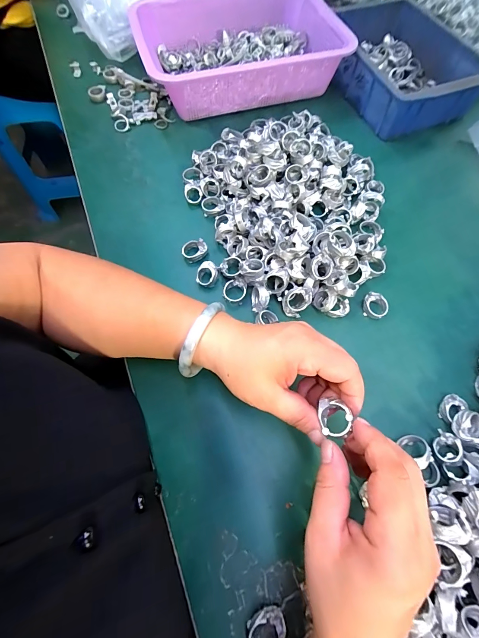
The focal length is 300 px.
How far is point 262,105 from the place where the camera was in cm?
44.1

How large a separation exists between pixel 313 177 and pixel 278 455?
0.32 m

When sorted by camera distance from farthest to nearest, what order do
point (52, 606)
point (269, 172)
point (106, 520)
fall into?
point (269, 172) → point (106, 520) → point (52, 606)

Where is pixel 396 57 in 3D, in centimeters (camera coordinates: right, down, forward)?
(26.5, -44.4, 44.3)

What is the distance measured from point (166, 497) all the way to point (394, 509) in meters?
0.19

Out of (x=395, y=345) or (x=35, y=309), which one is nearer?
(x=35, y=309)

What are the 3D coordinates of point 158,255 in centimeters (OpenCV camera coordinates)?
(-9.8, -8.2, 36.5)

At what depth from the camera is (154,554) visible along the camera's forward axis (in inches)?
8.09

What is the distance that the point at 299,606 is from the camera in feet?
0.80

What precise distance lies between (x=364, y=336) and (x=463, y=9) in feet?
1.81

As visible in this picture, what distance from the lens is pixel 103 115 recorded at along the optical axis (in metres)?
0.45

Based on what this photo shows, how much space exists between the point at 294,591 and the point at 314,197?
0.38 m

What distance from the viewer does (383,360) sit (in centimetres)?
30.8

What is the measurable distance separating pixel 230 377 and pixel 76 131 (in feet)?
1.49

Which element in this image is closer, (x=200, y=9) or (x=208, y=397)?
(x=208, y=397)

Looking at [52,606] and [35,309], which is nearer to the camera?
[52,606]

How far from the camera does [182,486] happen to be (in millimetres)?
277

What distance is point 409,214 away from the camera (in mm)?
375

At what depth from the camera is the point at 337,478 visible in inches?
7.70

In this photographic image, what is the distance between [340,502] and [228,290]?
0.22 meters

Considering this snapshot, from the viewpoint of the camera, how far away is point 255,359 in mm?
217

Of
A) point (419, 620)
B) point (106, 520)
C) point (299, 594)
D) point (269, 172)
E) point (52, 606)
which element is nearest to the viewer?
point (52, 606)

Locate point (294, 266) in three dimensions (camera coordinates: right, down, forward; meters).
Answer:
(0.058, -0.057, 0.301)
